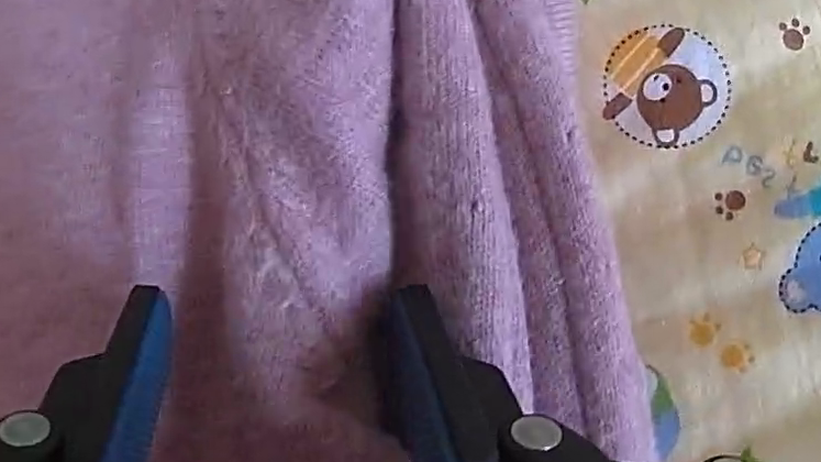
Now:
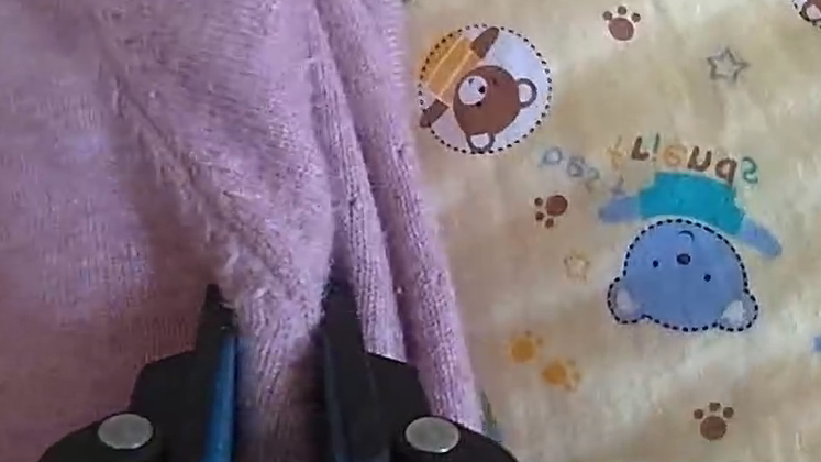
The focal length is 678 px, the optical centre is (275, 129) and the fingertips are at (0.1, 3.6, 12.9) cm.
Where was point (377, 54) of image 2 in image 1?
[547, 39]
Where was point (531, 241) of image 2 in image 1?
[712, 231]
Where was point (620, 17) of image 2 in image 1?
[793, 28]
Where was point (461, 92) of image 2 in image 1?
[645, 88]
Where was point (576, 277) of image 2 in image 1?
[753, 268]
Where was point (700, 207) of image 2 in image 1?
out of view
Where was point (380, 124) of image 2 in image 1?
[548, 106]
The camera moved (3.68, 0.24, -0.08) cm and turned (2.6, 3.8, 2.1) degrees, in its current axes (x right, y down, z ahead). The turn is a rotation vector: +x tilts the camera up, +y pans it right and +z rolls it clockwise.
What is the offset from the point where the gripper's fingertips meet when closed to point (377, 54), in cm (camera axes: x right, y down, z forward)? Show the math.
Match in image 1: (547, 39)
Lens distortion: too large to triangulate
Depth by eye: about 14.7 cm
Right of the camera = (x - centre x) * depth / focal length = (377 - 275) * 14.7 / 678 = 2.2 cm
Down from the camera = (y - centre y) * depth / focal length = (54 - 129) * 14.7 / 678 = -1.6 cm
From the fingertips = (right, down, depth) - fingertips = (2.2, -1.6, 14.7) - (0.1, 3.6, 12.9) = (2.1, -5.2, 1.8) cm
Between the fingers? no
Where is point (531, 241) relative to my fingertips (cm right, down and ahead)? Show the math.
Match in image 1: (712, 231)
Lens distortion: too large to triangulate
Depth by eye: about 13.3 cm
Right of the camera: about 5.3 cm
Down from the camera: about 2.3 cm
From the fingertips = (right, down, depth) - fingertips = (5.3, 2.3, 13.3) - (0.1, 3.6, 12.9) = (5.2, -1.3, 0.4) cm
Between the fingers? no
